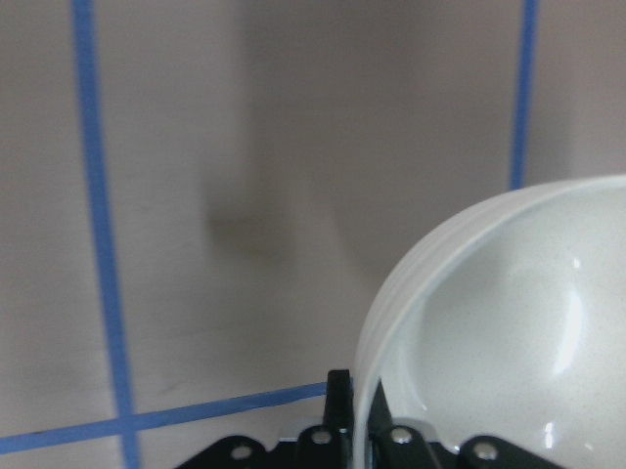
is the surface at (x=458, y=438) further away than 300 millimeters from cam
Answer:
no
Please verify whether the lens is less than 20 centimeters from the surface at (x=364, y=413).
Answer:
yes
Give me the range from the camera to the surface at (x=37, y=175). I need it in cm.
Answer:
22.0 centimeters
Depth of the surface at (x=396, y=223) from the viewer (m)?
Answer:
0.261 meters
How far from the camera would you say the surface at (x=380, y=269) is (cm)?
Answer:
26.5 centimeters
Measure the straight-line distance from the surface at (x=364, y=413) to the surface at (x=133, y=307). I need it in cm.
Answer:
15.8 centimeters
